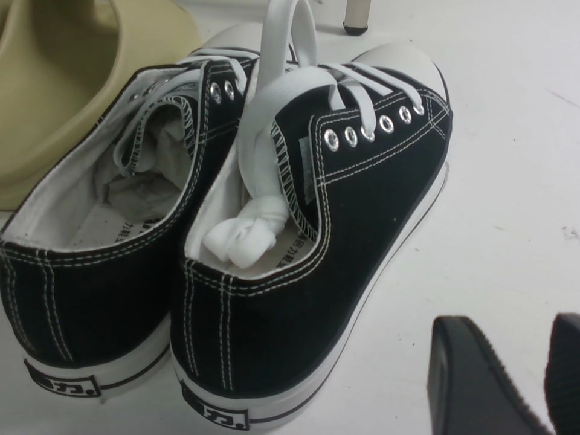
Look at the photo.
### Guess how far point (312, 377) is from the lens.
192 millimetres

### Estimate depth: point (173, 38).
376 millimetres

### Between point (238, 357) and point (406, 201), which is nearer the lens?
point (238, 357)

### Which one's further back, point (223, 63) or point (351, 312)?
point (223, 63)

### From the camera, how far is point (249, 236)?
185 millimetres

